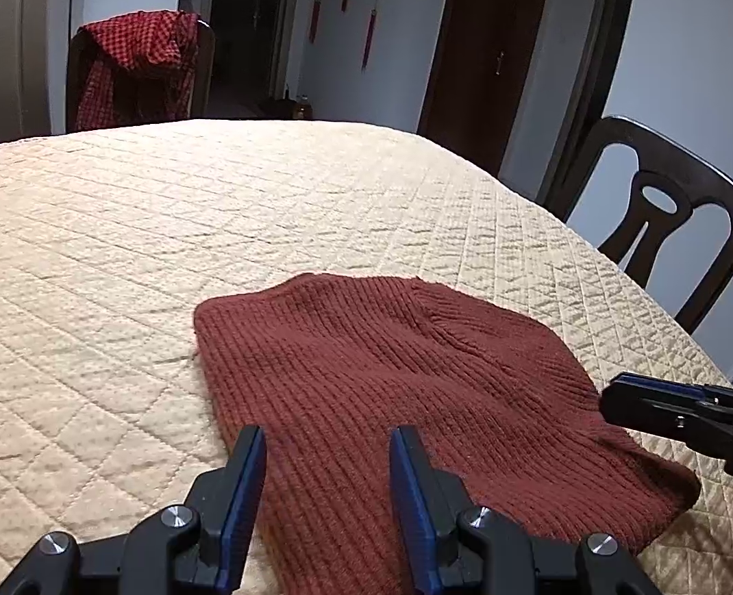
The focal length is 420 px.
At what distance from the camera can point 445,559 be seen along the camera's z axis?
0.07 meters

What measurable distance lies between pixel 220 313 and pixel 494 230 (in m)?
0.31

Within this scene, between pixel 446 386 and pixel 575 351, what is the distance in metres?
0.16

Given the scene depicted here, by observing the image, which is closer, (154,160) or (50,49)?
(154,160)

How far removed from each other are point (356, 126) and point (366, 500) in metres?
0.65

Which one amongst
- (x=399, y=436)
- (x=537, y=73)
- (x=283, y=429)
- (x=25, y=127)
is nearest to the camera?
(x=399, y=436)

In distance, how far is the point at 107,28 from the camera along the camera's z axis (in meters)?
0.74

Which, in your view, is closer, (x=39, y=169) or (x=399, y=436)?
(x=399, y=436)

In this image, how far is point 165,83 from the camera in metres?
0.85

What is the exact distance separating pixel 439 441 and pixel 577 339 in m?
0.20

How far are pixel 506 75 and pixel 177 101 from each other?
2.60m

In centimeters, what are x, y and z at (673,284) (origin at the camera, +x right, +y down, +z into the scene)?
(59.3, -3.6, 65.3)

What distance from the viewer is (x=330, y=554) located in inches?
4.51

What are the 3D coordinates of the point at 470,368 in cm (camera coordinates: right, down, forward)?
(4.8, 3.2, 18.8)

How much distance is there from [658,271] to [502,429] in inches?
29.34

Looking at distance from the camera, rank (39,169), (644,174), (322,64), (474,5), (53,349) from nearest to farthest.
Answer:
(53,349)
(39,169)
(644,174)
(474,5)
(322,64)

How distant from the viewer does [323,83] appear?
9.793 feet

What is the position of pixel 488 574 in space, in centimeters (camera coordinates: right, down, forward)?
(2.4, 4.9, 6.2)

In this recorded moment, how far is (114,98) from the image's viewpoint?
82.1 cm

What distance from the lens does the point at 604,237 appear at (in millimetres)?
788

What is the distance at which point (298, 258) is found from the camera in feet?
0.99

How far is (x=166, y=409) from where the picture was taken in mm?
177

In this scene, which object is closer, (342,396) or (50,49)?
(342,396)
